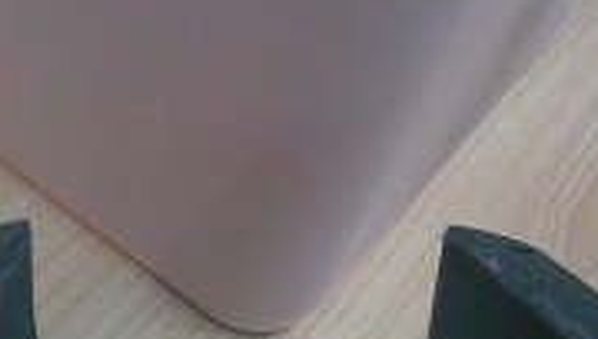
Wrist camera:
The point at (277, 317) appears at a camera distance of 19.6 centimeters.
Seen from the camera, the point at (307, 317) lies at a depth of 21.4 centimeters.
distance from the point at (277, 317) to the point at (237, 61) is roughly 8.2 centimeters
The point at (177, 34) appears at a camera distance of 14.6 centimeters.
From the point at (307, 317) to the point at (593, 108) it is 16.4 centimeters.
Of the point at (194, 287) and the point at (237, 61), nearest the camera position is the point at (237, 61).
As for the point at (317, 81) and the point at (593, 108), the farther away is the point at (593, 108).
